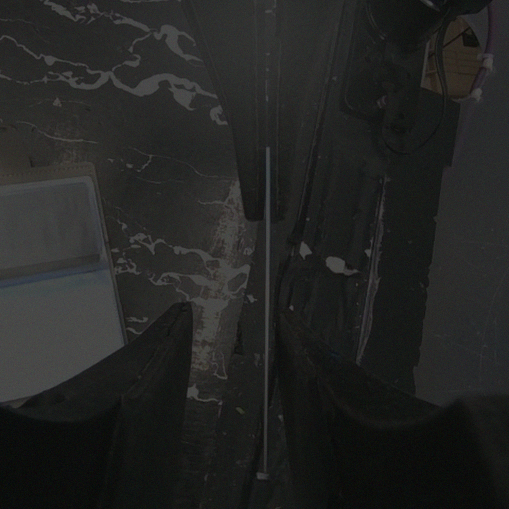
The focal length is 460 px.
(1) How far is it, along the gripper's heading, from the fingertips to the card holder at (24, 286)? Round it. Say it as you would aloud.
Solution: Nine centimetres
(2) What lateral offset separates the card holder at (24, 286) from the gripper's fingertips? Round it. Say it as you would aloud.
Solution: Thirteen centimetres to the left
